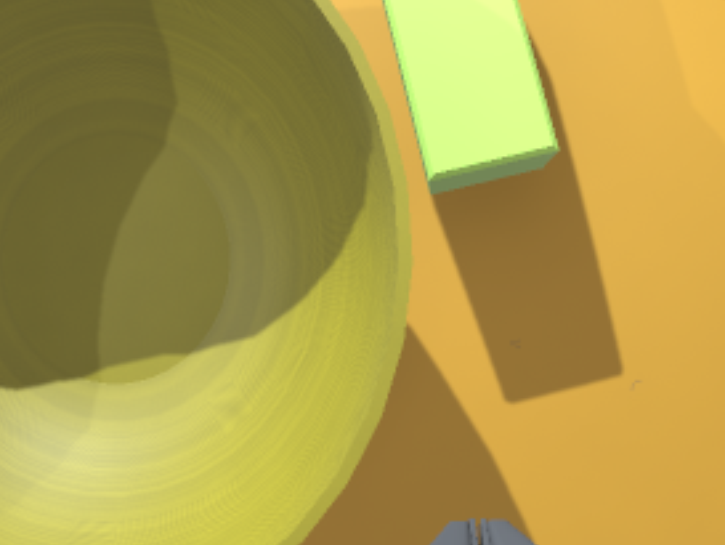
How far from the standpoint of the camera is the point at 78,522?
9.14 inches

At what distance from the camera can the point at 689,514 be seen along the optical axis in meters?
0.249

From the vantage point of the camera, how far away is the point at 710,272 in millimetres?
249

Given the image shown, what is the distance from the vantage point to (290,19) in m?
0.206

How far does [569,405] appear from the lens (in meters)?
0.252

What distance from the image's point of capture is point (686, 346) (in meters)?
0.250

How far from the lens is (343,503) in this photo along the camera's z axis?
0.258 meters

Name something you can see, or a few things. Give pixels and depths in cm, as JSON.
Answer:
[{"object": "bowl", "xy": [70, 256], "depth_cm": 26.2}, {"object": "block", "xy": [455, 27], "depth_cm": 21.9}]
